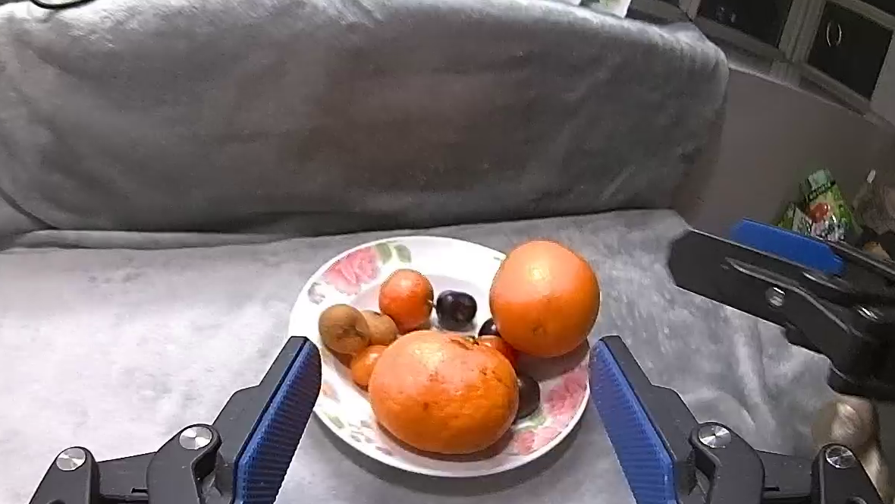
Edge to edge, the smoother orange near (541,293) spans 61 millimeters.
Between the grey sofa backrest near (218,94) and the floral white plate near (462,266), the one closer to the camera is the grey sofa backrest.
The distance between the lens and the smoother orange near (541,293) is 240 millimeters.
